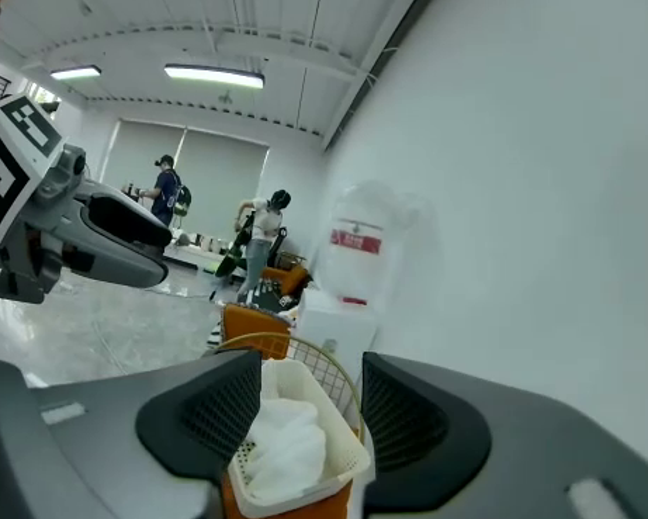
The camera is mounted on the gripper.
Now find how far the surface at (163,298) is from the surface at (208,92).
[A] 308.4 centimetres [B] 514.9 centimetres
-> A
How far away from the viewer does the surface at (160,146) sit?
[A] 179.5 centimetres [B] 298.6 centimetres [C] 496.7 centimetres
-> B
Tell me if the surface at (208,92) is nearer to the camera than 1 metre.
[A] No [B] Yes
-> A
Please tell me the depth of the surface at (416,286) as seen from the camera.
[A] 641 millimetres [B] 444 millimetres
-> A
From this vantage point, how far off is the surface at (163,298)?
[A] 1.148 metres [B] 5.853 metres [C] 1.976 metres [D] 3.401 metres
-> C
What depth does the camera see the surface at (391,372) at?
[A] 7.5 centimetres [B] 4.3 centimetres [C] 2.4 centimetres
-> A
